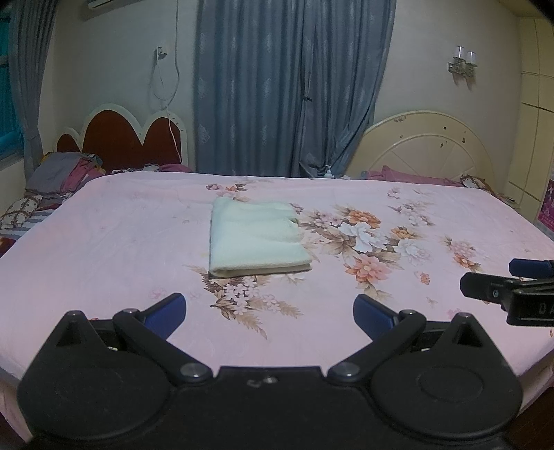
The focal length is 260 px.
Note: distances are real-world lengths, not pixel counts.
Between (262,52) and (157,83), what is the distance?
2.754 ft

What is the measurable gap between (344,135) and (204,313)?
181.1cm

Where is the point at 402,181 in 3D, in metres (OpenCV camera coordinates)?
(1.034, -0.416, 1.834)

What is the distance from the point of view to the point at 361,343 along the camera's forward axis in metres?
0.33

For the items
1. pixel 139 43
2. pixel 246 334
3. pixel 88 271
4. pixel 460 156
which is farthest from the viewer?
pixel 460 156

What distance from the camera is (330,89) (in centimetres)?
166.6

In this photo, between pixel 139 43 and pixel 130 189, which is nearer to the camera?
pixel 130 189

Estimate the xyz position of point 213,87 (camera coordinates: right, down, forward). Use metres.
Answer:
(-0.429, -1.062, 1.623)

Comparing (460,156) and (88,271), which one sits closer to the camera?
(88,271)

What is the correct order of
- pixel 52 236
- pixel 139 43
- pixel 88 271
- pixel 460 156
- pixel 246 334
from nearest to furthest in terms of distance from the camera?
pixel 246 334 < pixel 88 271 < pixel 52 236 < pixel 139 43 < pixel 460 156

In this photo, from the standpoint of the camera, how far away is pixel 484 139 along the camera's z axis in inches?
69.36

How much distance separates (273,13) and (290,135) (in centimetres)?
98.5

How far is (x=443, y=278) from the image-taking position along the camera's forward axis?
447mm

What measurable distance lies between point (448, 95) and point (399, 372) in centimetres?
251.0

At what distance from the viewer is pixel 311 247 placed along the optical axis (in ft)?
1.77

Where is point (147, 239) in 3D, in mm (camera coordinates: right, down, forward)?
(-280, 13, 530)

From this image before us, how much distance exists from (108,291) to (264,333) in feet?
0.95

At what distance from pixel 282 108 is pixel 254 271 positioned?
5.232 ft

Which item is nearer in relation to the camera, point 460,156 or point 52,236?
point 52,236

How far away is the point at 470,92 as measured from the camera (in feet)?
5.17

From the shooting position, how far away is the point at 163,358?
0.06m

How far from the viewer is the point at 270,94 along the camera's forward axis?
5.476 ft

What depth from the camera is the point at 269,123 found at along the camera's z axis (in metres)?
1.78
